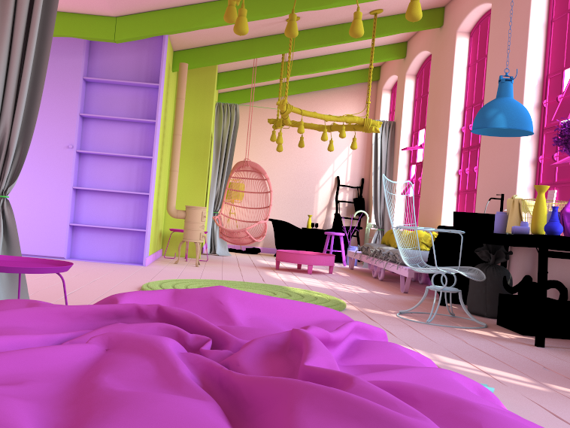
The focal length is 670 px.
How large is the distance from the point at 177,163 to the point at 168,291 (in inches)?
275

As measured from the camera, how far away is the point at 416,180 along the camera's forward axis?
11.5m

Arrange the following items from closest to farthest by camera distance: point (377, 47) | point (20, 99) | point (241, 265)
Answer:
point (20, 99) < point (241, 265) < point (377, 47)

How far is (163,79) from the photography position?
28.4ft

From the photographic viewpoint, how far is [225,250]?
39.2ft

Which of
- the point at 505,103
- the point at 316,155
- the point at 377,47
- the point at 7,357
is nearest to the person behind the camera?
the point at 7,357

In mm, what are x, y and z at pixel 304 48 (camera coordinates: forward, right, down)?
(9883, 282, -2457)

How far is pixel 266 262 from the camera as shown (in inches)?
445

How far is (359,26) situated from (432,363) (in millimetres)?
2654

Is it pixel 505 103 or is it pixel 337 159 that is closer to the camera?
pixel 505 103

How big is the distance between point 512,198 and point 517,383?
288cm

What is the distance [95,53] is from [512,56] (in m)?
5.13

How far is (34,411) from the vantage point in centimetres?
122

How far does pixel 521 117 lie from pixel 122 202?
5072mm

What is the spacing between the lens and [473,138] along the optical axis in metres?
9.06

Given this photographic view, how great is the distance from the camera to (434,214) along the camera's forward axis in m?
9.74

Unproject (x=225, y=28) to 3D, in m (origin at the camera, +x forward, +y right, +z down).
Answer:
(8.98, -0.81, -2.52)

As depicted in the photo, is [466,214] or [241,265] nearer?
[466,214]

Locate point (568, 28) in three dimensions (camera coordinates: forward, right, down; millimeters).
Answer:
(6747, 2806, -1838)

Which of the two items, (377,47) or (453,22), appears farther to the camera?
(377,47)

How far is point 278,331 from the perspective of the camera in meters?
2.16

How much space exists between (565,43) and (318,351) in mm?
6213

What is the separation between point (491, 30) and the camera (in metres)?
8.15
